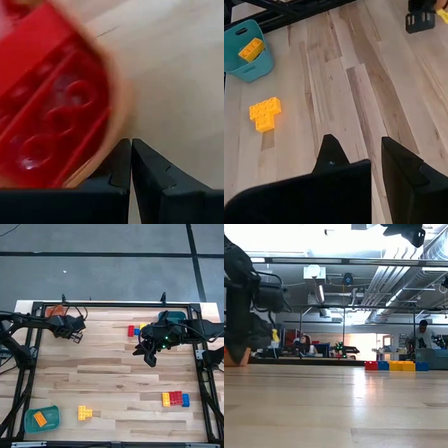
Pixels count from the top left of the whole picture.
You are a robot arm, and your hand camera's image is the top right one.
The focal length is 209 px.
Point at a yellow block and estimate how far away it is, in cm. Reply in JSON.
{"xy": [265, 113], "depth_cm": 44.0}
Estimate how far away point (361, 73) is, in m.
0.46
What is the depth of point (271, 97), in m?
0.48
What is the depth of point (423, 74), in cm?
42.7
